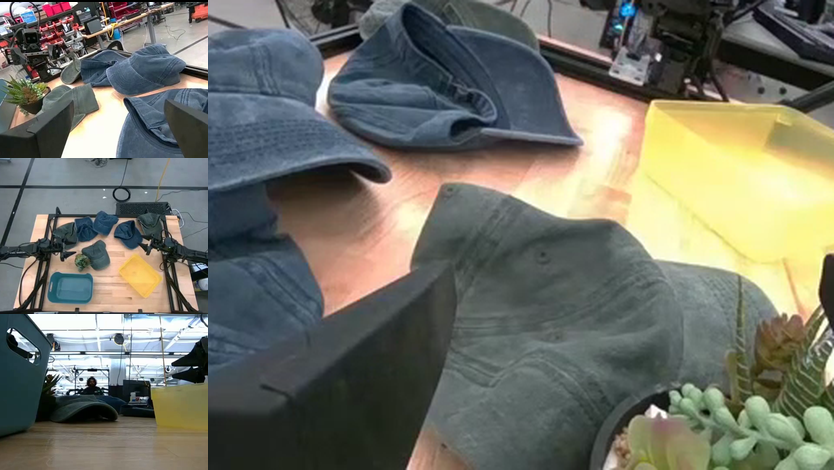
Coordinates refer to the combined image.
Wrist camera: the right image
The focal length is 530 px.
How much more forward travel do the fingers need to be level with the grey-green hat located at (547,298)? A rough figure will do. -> Roughly 13 cm.
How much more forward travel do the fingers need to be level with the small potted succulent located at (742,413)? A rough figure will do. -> Roughly 3 cm.
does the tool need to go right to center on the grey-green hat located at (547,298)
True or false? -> False.
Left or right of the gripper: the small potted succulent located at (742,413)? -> Right.
